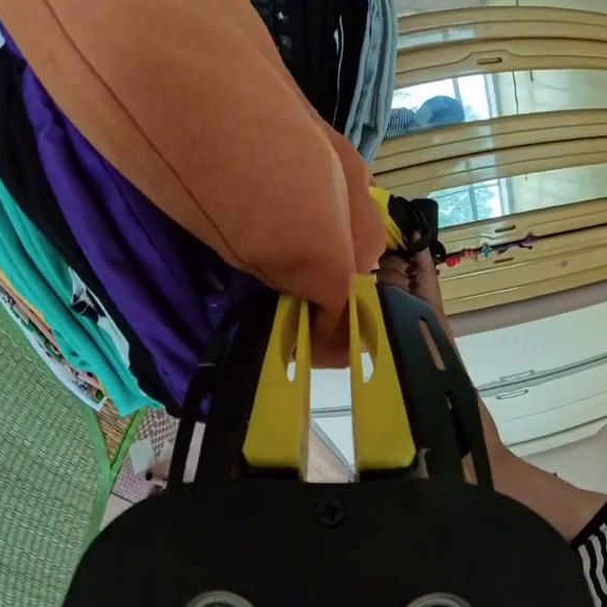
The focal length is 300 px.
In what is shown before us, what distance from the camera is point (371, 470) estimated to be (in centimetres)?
6.3

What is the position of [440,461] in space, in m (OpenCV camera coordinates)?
(0.031, 0.038, 0.059)

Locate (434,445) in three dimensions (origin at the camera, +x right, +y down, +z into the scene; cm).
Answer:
(3.1, 3.5, 6.3)

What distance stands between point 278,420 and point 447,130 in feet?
3.415

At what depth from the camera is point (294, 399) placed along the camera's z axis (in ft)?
0.255

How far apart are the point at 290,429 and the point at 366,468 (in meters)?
0.021

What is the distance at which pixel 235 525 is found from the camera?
4.7 cm

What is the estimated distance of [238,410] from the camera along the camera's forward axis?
2.96 inches

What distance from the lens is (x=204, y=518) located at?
4.8 centimetres

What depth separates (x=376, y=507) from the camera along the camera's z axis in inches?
1.88

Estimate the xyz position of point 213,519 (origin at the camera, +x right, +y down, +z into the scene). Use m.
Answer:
(-0.018, 0.042, 0.048)

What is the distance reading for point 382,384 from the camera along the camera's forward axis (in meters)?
0.079

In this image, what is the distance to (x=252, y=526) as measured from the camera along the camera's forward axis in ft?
0.154

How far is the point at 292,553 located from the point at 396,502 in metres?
0.022

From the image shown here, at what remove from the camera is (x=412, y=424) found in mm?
69
